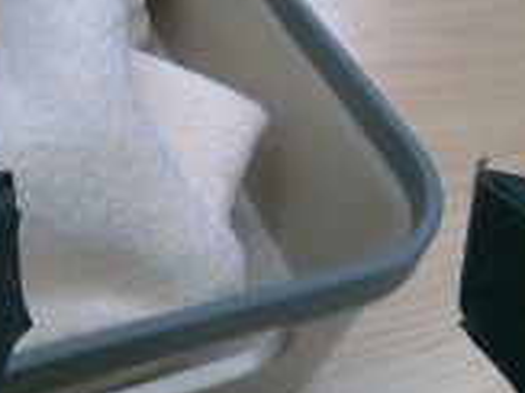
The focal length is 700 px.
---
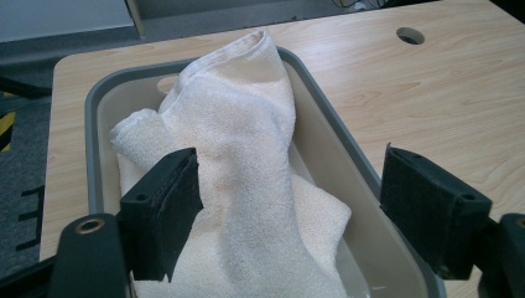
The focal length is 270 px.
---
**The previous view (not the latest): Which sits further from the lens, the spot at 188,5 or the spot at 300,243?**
spot at 188,5

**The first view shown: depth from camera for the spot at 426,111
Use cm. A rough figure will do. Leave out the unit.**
37

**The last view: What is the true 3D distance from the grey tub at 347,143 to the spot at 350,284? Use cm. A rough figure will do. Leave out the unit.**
13

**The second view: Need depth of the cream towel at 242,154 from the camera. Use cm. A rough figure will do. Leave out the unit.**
19

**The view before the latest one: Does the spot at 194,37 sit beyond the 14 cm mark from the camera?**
Yes.

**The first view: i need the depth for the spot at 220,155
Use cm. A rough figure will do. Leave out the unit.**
24

